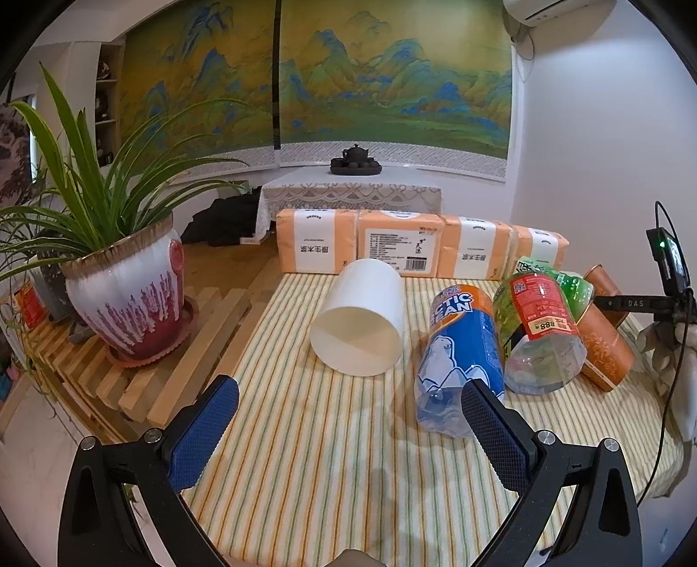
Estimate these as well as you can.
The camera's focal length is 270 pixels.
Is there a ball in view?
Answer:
no
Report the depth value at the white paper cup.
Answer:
The distance from the camera to the white paper cup comes out to 0.203 metres.
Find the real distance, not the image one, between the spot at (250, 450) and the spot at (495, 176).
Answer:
Straight-line distance, the spot at (250, 450) to the spot at (495, 176): 1.906 metres.
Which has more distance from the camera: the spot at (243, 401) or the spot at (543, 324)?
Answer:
Between the spot at (543, 324) and the spot at (243, 401), the one lying at greater depth is the spot at (243, 401).
